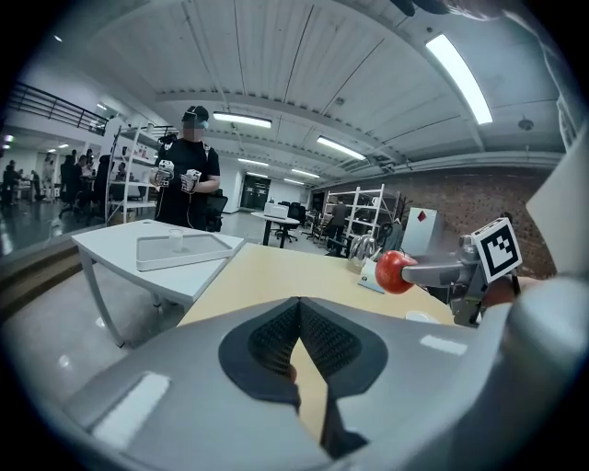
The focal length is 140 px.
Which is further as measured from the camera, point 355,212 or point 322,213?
point 322,213

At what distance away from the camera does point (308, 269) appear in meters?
0.629

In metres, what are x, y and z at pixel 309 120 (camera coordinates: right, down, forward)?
(0.237, -2.022, 2.095)

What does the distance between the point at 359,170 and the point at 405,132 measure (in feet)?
6.886

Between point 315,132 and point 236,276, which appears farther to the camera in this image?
point 315,132

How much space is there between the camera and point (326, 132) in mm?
2521

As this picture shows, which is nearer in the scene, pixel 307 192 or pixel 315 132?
pixel 315 132

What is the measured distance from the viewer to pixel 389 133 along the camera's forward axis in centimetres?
207.1

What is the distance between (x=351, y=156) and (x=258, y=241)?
11.698ft

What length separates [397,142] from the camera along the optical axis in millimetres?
2237

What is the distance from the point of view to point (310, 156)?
13.359 ft

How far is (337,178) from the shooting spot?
535.1 cm

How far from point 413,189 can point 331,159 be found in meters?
2.666

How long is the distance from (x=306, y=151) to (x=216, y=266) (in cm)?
447.7

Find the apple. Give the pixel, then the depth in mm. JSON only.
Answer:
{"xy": [395, 271], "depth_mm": 195}

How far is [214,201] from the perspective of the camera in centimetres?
228.1

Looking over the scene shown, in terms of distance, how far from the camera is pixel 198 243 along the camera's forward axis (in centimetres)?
57.6

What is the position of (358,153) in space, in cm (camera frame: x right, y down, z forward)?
(135.0, -172.5, 264.3)
